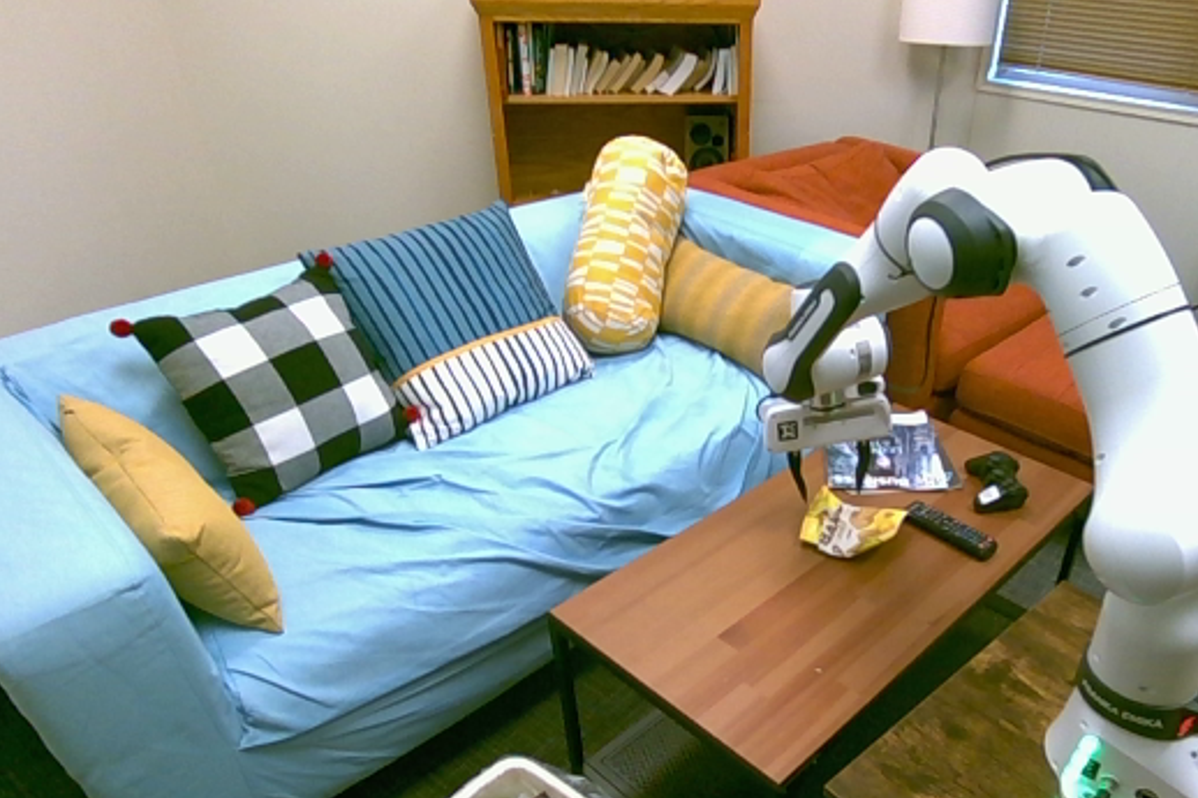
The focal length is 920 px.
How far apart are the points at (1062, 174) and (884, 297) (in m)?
0.247
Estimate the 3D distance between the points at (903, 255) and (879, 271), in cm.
4.0
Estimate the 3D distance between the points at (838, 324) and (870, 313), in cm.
4.1
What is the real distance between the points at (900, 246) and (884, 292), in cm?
6.4
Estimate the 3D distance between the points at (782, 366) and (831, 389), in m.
0.079
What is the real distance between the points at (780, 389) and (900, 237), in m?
0.291
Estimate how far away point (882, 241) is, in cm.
102.2
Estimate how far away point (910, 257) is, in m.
1.001
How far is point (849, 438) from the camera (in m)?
1.407
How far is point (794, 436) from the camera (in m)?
1.396
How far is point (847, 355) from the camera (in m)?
1.215
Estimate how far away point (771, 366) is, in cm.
121.8
